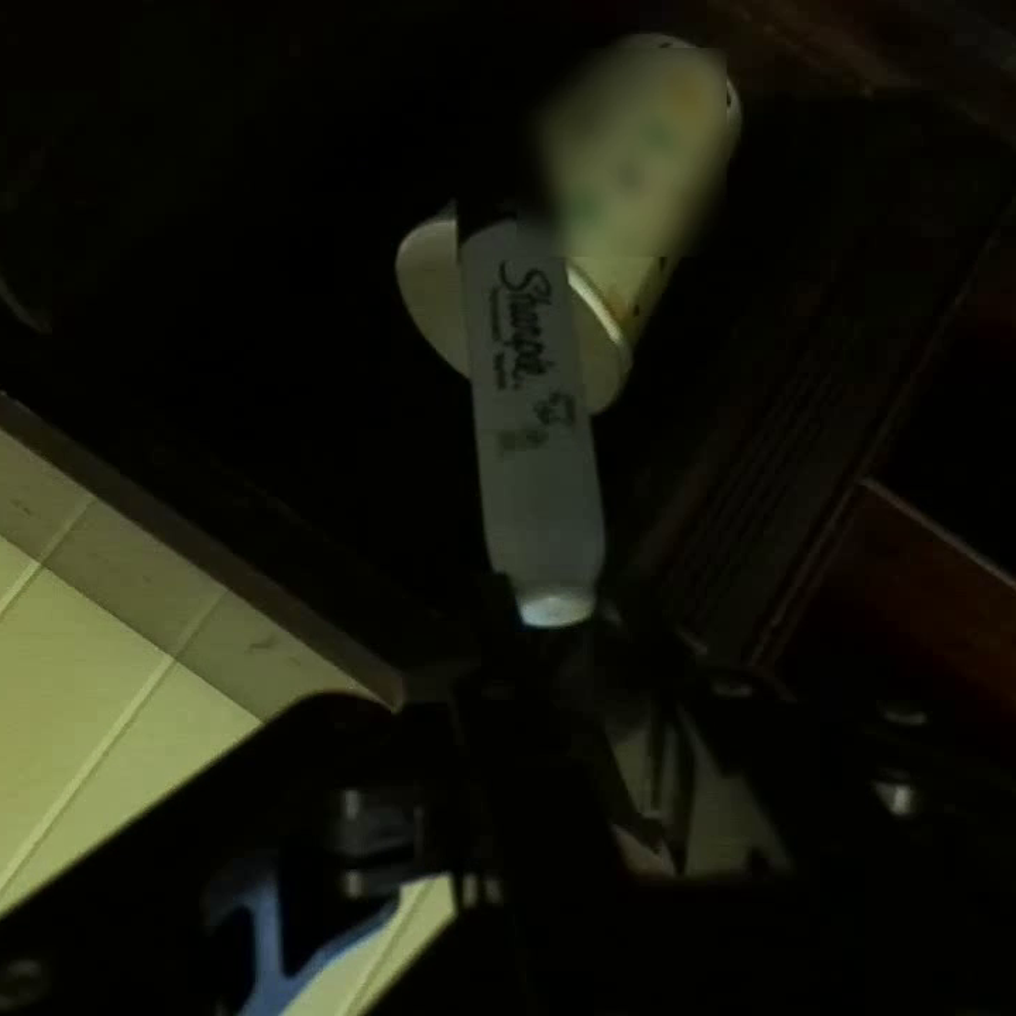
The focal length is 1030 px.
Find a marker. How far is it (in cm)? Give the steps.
Position in the image: (541, 422)
Opposite edges: (474, 428), (591, 415)
Size in pixels = sqrt((591 - 474)**2 + (428 - 415)**2) = 118 px
Actual size ~ 1.9 cm
Depth = focal length * actual size / size in pixels = 1030 * 1.9 / 118 = 16.6 cm
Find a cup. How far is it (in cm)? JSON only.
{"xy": [613, 305], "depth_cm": 30.3}
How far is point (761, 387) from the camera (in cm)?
29.5
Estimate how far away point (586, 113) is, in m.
0.33
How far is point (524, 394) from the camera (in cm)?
17.5
